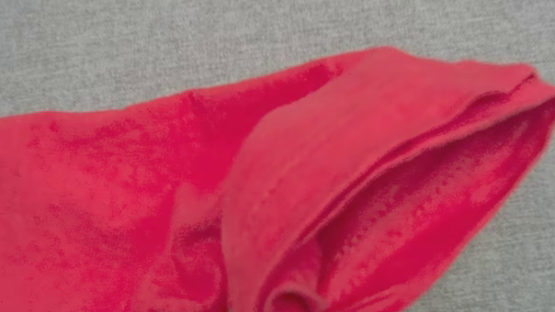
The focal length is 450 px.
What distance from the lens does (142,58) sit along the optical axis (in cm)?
16.4

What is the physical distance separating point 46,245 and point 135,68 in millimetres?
68

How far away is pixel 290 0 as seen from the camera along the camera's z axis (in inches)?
6.64

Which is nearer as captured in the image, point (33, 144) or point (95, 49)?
point (33, 144)

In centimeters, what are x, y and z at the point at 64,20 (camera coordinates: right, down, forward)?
(-8.0, -5.0, 17.6)

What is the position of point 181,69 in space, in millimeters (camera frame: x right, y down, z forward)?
(-33, -29, 161)

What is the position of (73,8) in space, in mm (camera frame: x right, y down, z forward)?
(-77, -55, 178)

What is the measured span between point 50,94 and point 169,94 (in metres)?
0.04

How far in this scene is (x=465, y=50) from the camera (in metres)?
0.15

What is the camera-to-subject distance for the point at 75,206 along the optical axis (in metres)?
0.13

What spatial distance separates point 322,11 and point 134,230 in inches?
3.86

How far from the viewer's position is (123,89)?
160mm

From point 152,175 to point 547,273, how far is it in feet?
0.39

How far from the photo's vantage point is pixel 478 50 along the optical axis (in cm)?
15.4

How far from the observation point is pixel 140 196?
0.441 ft

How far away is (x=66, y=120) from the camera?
0.14 meters

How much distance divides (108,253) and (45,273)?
0.02 m

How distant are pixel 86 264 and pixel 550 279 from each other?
0.437 ft

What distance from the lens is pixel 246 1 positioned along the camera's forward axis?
17.0cm

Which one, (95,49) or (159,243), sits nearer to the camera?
(159,243)

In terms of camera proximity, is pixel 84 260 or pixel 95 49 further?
pixel 95 49
